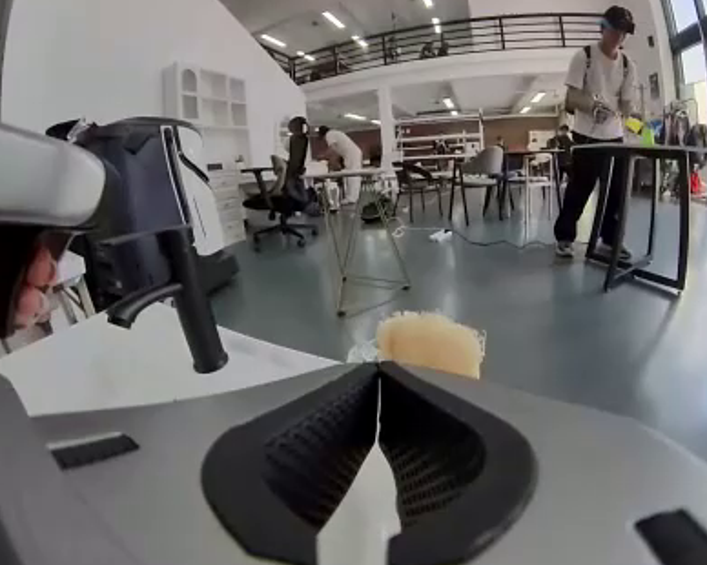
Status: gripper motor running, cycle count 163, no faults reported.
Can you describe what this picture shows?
A gripper camera looks out over a white surface with a pale yellow, sponge-like object and a dark appliance, in a bright, high-ceilinged room with tables, chairs and people in the background.
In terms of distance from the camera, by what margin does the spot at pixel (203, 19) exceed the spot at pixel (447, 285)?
0.54 meters.
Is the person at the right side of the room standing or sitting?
Standing
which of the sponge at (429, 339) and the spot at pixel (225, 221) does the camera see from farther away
The spot at pixel (225, 221).
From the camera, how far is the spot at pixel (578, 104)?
1.11 meters.
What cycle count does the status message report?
163
